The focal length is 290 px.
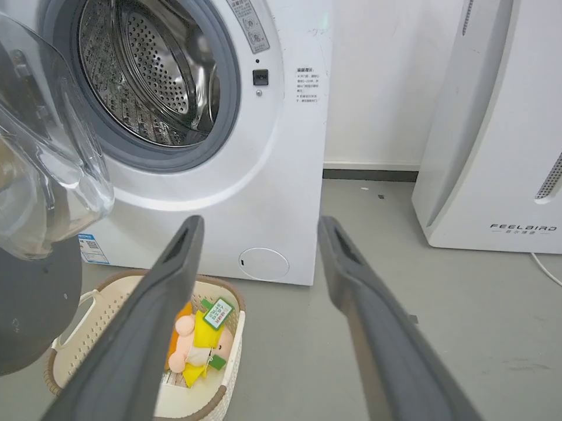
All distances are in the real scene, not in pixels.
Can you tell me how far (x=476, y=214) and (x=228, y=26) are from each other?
669 millimetres

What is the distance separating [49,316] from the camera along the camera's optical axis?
0.785 feet

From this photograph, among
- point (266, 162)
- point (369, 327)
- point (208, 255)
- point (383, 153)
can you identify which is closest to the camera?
point (369, 327)

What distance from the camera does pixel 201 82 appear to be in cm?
79.2

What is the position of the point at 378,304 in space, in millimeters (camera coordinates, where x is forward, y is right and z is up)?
(78, 25, -25)

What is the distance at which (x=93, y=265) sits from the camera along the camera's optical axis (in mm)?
761

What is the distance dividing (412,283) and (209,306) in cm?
48.8

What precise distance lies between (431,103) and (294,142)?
644 mm

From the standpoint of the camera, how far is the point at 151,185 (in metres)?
0.56

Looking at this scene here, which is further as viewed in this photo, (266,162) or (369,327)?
(266,162)

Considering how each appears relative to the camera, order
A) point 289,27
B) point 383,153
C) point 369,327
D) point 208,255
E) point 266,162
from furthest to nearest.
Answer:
point 383,153 > point 208,255 > point 266,162 > point 289,27 > point 369,327

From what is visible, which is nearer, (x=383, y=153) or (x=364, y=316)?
(x=364, y=316)

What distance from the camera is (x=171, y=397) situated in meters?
0.50

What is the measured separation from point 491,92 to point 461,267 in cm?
41.8

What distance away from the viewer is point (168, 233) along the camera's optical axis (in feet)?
2.02

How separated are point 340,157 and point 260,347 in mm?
685

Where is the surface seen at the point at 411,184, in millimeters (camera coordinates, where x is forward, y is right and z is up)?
(1051, 458, 93)

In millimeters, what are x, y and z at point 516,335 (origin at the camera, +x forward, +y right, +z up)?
(612, 480, -257)

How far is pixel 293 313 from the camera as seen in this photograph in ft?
2.15

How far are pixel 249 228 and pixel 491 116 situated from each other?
1.647ft

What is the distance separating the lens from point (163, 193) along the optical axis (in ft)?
1.87

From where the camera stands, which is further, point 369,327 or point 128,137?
point 128,137

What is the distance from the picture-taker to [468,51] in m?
0.59
